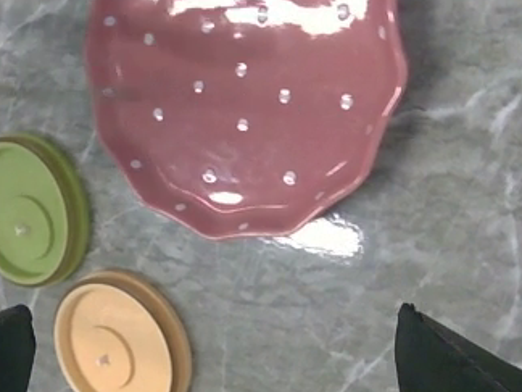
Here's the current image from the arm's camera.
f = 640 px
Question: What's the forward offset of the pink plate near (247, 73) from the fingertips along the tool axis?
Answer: 21.4 cm.

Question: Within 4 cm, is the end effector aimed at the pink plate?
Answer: No.

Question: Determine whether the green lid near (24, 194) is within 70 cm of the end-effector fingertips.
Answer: Yes.

